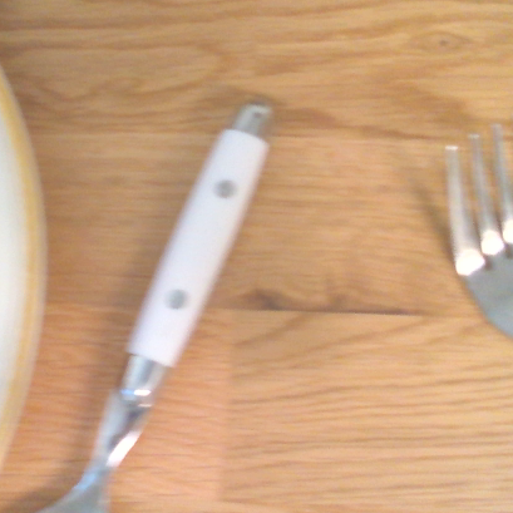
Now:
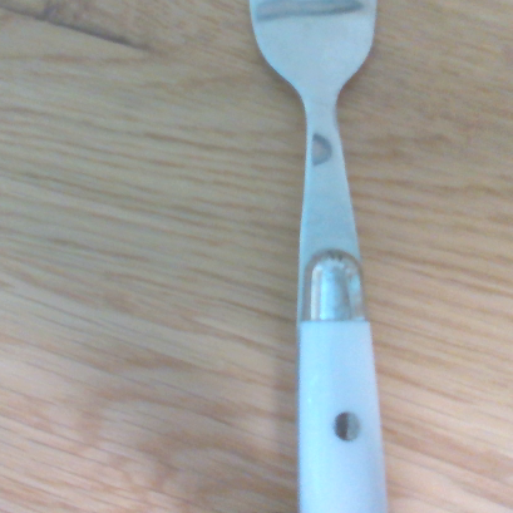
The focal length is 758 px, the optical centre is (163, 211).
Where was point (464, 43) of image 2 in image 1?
out of view
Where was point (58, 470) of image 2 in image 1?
out of view
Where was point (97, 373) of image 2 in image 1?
out of view
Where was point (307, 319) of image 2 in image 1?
out of view
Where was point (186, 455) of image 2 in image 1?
out of view
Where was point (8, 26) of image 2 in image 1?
[305, 323]
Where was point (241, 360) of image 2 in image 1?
out of view
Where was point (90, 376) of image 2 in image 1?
out of view
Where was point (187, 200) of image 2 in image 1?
[487, 427]
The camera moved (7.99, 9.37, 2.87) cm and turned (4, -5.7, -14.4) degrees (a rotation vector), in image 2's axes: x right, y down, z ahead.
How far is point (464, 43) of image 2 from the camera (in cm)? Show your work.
In image 1: out of view, so can't triangulate
Depth by eye ≈ 15.8 cm
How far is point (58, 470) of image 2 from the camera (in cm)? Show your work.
In image 1: out of view, so can't triangulate
Depth by eye ≈ 15.1 cm
